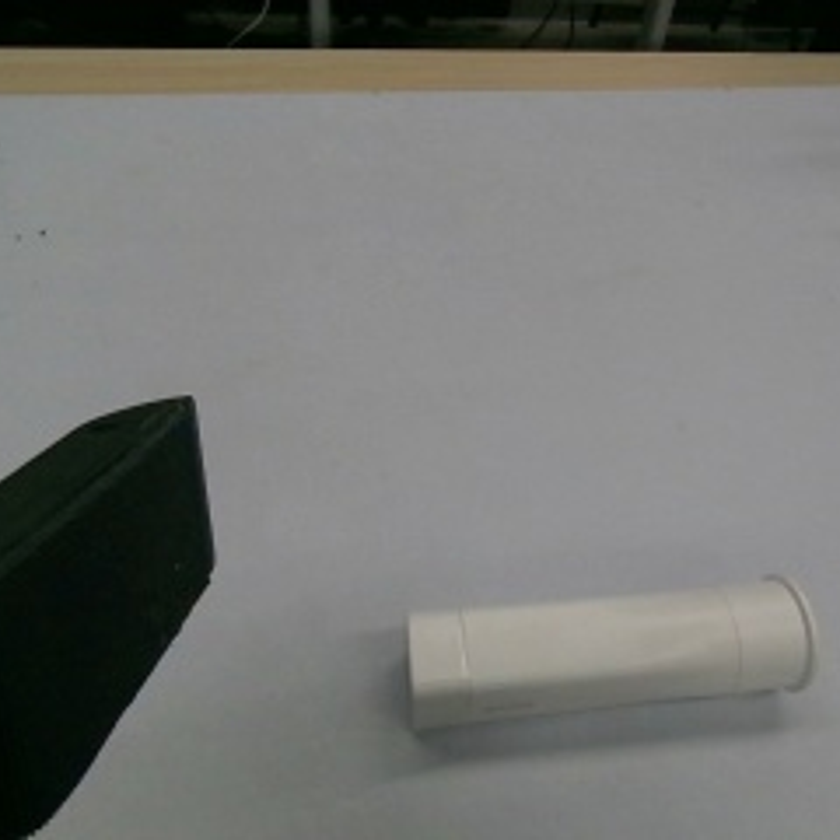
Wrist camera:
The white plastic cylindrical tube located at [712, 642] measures 2.3 centimetres across.
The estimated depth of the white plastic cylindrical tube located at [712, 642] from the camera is 16.6 centimetres.
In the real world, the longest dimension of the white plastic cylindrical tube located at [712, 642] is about 8.9 centimetres.
